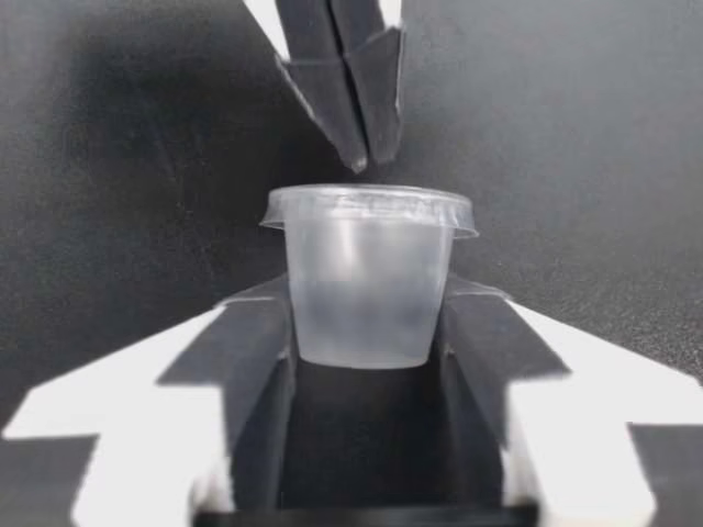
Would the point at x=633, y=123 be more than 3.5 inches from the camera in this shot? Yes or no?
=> yes
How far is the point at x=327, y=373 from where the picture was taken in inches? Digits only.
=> 5.9
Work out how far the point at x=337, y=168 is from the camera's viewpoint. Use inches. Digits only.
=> 6.5
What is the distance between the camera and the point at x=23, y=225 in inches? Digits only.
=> 6.0
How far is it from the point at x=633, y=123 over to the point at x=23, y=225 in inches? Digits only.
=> 5.8
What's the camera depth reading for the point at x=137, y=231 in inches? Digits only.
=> 6.1
